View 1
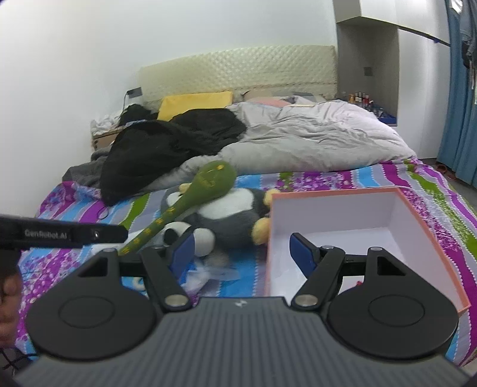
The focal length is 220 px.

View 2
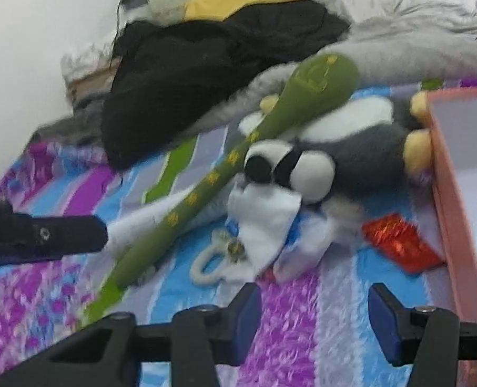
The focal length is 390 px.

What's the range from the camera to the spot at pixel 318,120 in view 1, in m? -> approx. 1.0 meters
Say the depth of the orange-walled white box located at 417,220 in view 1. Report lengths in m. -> approx. 0.3 meters
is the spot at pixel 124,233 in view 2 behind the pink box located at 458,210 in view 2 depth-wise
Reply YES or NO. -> YES
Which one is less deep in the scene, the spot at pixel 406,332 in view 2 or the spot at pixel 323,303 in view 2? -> the spot at pixel 406,332 in view 2
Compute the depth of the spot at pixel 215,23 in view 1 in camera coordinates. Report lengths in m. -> approx. 1.6 meters
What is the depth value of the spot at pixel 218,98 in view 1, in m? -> approx. 1.7 meters
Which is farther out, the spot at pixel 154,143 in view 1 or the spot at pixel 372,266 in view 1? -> the spot at pixel 154,143 in view 1
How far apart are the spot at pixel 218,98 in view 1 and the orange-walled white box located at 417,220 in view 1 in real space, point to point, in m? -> approx. 1.7 meters
